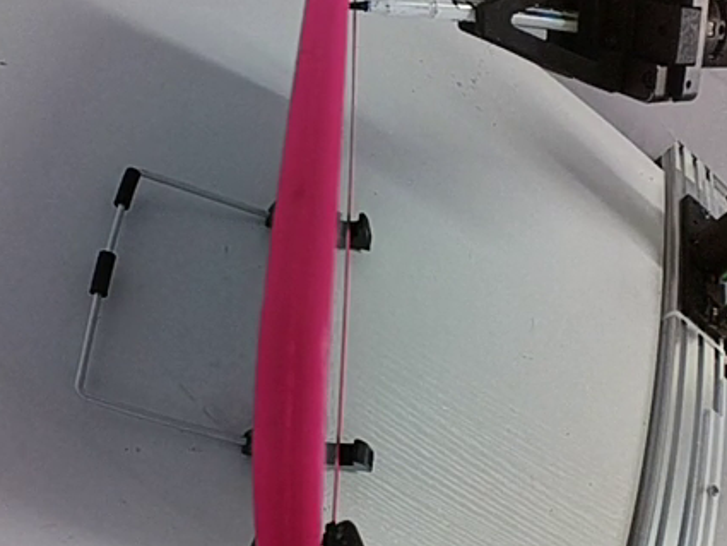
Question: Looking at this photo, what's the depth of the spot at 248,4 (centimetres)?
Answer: 50.9 cm

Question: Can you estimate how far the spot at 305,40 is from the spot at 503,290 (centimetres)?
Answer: 41.1 cm

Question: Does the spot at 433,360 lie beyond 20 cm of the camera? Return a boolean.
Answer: True

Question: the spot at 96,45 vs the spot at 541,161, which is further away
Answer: The spot at 541,161

